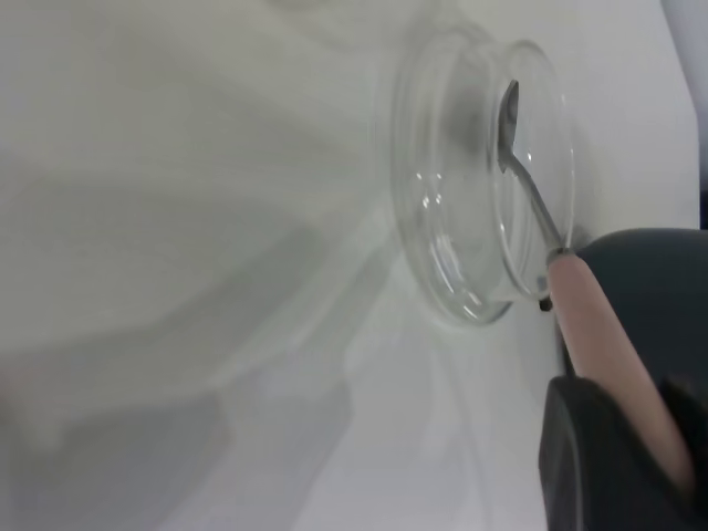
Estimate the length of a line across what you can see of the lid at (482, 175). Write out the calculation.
Actual size ≈ 9.9 cm
Edges: (482, 40), (482, 324)
Size in the image = 324 − 40 = 284 px
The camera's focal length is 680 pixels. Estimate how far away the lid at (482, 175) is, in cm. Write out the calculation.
Distance = focal length × actual size / size in the image = 680 × 9.9 / 284 = 23.7 cm
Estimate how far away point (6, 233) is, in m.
0.093
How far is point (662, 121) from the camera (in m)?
0.562
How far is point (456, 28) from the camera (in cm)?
21.8
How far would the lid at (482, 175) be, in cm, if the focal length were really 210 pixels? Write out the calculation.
Distance = focal length × actual size / size in the image = 210 × 9.9 / 284 = 7.3 cm
